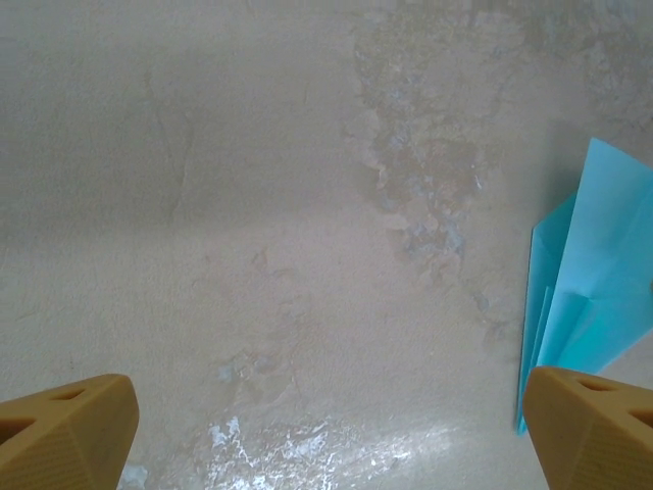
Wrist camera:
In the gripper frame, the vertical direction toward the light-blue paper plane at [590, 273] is down.
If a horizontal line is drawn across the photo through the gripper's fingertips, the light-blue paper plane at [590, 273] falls above it.
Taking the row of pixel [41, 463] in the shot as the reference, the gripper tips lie above it.
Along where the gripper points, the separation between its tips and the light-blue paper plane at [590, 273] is 17 centimetres.
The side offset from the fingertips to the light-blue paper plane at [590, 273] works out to 18 centimetres to the right.
